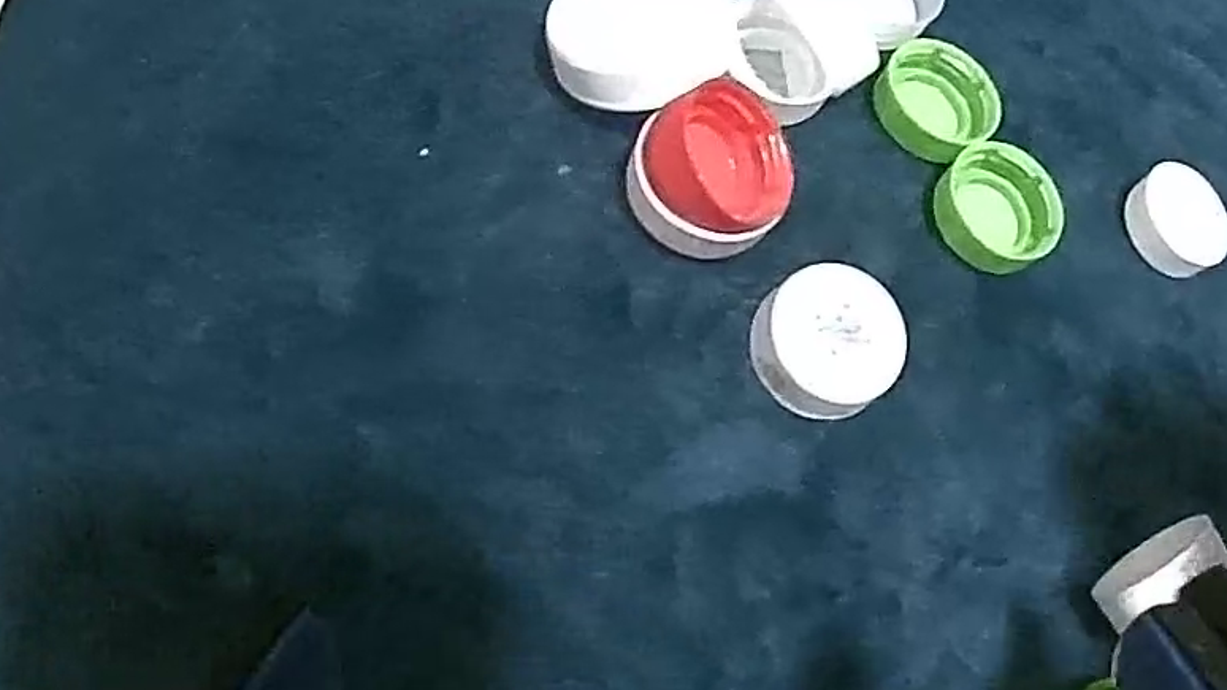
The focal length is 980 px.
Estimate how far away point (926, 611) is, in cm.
19.2
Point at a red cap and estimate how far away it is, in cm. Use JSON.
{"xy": [718, 165], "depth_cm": 19.1}
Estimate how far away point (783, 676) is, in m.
0.18
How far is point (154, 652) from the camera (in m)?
0.14
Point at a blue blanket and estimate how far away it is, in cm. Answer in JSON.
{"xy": [286, 302], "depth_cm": 16.9}
